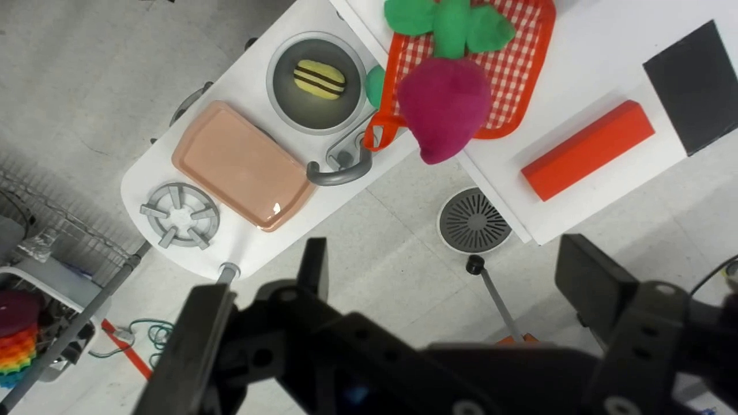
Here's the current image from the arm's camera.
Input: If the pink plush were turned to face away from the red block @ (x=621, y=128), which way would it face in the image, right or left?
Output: Left
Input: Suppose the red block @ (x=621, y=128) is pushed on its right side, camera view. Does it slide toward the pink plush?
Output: Yes
